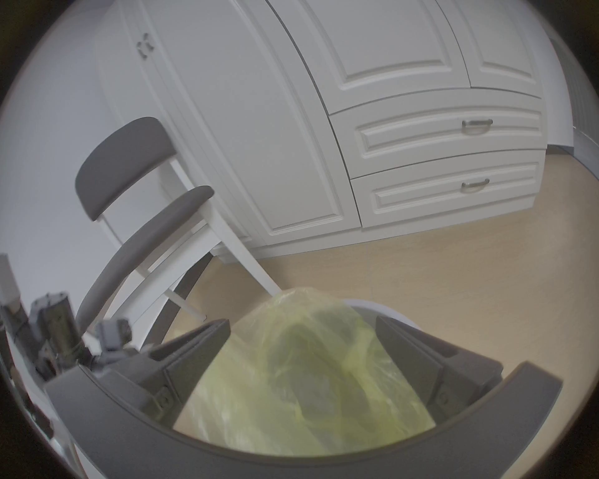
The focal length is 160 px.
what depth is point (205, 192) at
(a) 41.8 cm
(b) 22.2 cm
(b)
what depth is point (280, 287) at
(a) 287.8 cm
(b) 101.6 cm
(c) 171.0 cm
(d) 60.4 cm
(d)
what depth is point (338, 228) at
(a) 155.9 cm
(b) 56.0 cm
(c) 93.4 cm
(b)
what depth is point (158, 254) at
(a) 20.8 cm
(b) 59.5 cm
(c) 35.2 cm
(a)
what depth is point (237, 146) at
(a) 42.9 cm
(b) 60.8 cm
(a)
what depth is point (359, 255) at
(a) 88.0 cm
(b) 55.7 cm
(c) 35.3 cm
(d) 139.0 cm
(b)
